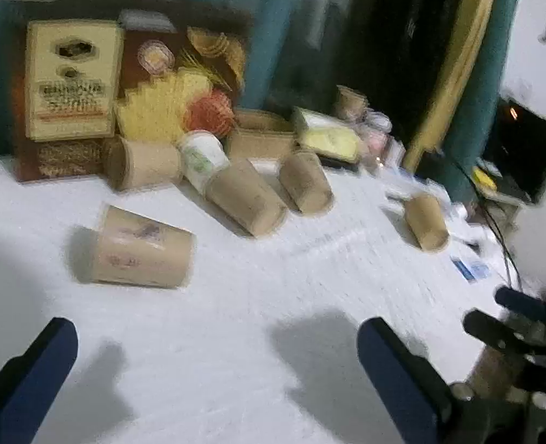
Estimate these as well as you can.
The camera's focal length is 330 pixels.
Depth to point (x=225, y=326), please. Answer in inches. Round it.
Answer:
Looks like 11 inches.
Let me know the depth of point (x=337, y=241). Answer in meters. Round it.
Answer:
It's 0.46 meters away.
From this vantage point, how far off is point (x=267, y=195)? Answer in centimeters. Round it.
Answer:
Maybe 40 centimeters.
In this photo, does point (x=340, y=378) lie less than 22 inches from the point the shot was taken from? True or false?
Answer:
true
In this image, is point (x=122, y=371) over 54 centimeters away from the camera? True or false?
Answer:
false
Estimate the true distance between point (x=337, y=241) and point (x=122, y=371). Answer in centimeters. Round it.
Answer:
About 33 centimeters, straight-line.
